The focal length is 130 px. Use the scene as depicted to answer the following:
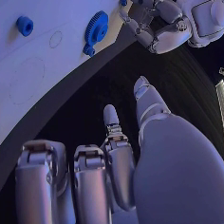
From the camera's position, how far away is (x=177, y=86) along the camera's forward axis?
1.245 meters

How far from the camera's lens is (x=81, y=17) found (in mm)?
204

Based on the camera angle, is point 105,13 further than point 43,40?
Yes

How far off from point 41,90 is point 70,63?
0.076m

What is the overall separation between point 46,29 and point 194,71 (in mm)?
2146

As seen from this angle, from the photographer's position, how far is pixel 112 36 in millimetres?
380

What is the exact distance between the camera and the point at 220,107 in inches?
77.31

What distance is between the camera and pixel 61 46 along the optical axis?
0.207 metres

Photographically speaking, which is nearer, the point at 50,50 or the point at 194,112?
the point at 50,50

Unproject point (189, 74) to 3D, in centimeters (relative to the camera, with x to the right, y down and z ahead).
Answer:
(106.4, -46.0, 157.1)

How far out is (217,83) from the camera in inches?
88.70

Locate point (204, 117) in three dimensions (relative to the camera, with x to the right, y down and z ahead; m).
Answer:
(1.209, 0.028, 1.395)

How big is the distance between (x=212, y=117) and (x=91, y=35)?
203.1 cm

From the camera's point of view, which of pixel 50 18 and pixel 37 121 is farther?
pixel 37 121

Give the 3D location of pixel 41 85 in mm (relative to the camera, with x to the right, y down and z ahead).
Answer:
(-126, -39, 216)

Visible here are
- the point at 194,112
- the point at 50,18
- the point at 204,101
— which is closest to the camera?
the point at 50,18

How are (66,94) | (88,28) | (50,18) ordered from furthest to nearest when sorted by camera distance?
1. (66,94)
2. (88,28)
3. (50,18)

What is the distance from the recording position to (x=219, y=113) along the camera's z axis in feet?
6.067

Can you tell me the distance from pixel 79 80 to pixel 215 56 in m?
2.882

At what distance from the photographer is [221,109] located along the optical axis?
1928 millimetres

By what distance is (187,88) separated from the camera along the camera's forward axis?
1382 millimetres

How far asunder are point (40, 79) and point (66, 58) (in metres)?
0.062

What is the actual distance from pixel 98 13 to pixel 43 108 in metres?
0.199
